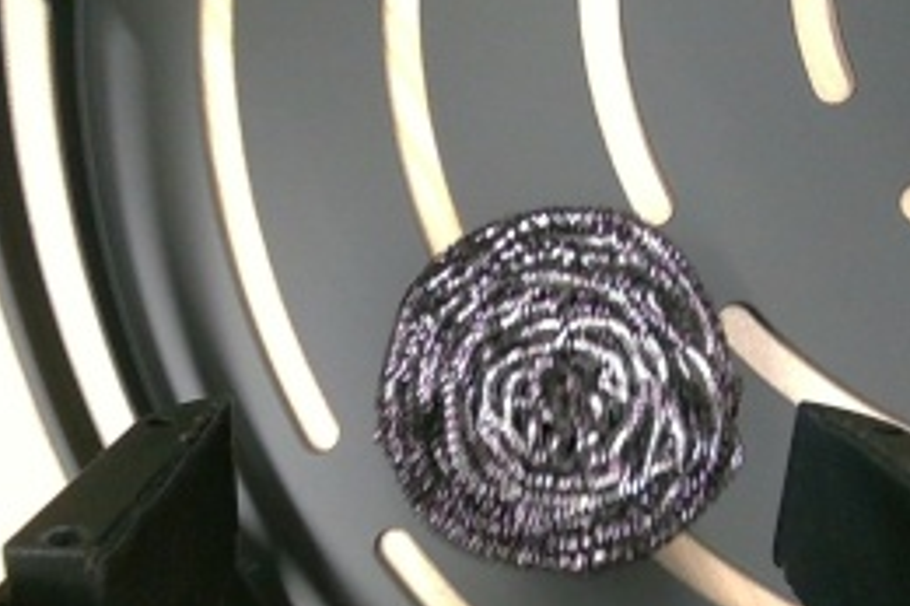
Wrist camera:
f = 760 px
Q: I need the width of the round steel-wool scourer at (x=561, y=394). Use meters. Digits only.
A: 0.055
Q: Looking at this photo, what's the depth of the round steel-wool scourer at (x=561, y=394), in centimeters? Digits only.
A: 11.5
